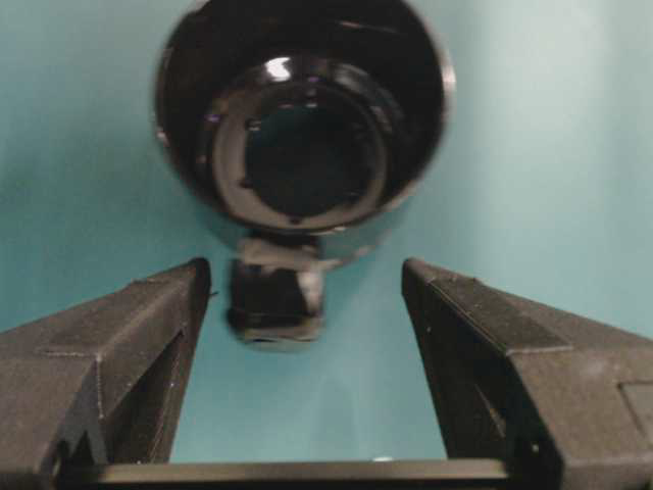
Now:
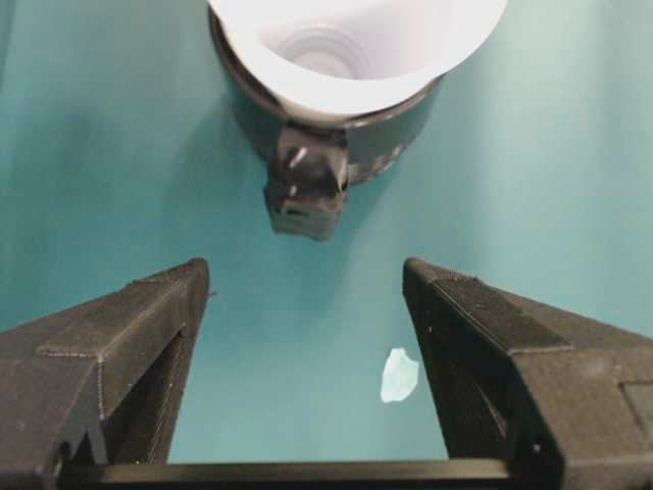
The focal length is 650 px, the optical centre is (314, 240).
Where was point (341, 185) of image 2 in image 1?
[311, 309]
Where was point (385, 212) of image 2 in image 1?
[371, 296]
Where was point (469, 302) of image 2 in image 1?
on the gripper
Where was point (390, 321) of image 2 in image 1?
[378, 426]
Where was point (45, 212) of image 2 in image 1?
out of view
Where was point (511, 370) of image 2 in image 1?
on the gripper
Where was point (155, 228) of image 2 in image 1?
hidden
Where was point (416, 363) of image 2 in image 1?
hidden
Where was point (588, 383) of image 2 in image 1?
on the gripper
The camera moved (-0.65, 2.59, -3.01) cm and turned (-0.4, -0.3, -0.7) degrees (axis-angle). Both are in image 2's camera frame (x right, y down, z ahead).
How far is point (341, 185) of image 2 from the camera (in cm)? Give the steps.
Match in image 1: (311, 309)
Lens distortion: small
Corrected for the turn = (311, 309) rotated by (0.4, 0.3, 0.7) degrees = (314, 304)
Parallax in y = 304 - 185 = 119 px
Pixels from centre = 304 - 240 = 64 px
Depth = (focal length * move down - pixels from centre * move ahead) / parallax = (650 * 2.59 - 64 * (-3.01)) / 119 = (1683.5 - (-192.64)) / 119 = 1876.14 / 119 = 15.8 cm
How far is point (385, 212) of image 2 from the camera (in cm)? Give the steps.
Match in image 1: (371, 296)
Lens distortion: small
Corrected for the turn = (371, 296) rotated by (0.4, 0.3, 0.7) degrees = (374, 292)
Parallax in y = 292 - 212 = 80 px
Pixels from centre = 292 - 240 = 52 px
Depth = (focal length * move down - pixels from centre * move ahead) / parallax = (650 * 2.59 - 52 * (-3.01)) / 80 = (1683.5 - (-156.52)) / 80 = 1840.02 / 80 = 23.0 cm
